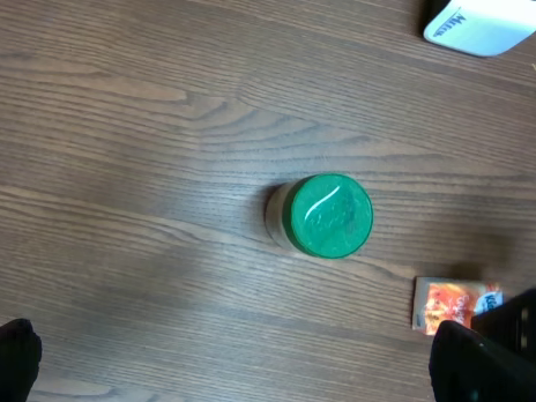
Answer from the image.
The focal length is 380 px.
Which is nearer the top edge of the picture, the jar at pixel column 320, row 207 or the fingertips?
The jar at pixel column 320, row 207 is nearer the top of the picture than the fingertips.
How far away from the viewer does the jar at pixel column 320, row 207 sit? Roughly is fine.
I'd say 0.28 m.
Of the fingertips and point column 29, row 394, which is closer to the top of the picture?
The fingertips are nearer the top of the picture than point column 29, row 394.
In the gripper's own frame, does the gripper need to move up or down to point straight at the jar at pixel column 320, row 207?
The gripper should go down.
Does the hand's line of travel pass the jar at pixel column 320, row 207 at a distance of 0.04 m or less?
No
